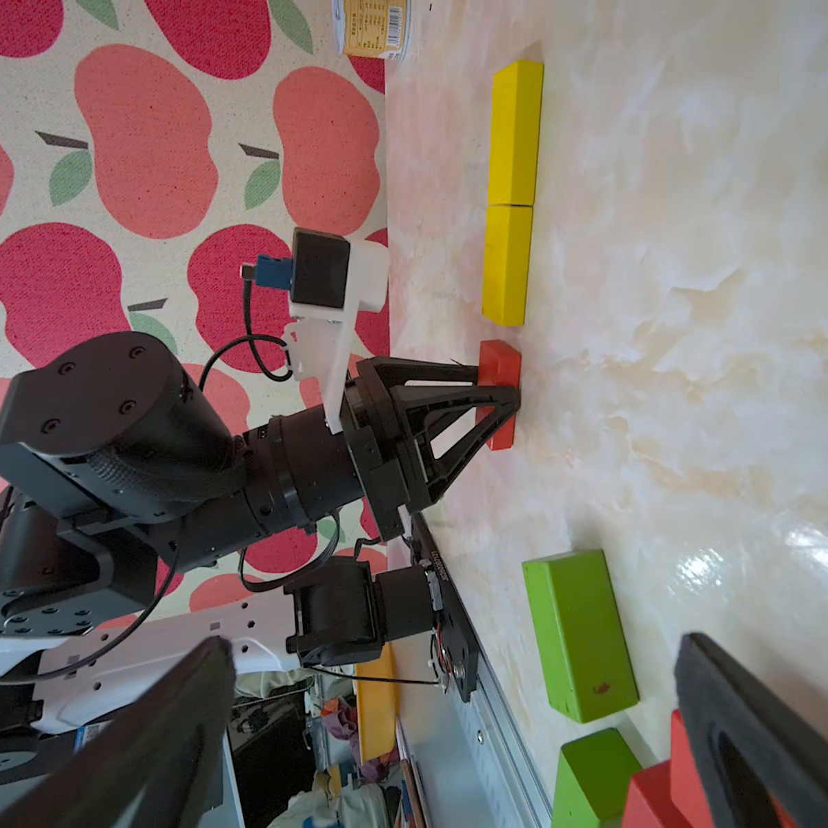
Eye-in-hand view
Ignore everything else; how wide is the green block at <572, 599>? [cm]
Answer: 3.7 cm.
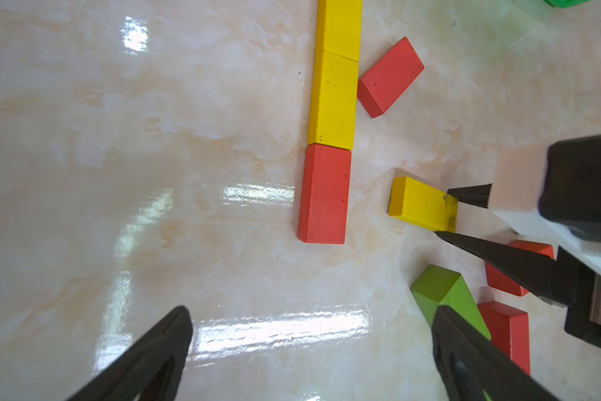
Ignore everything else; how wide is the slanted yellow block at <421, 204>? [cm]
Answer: 3.1 cm.
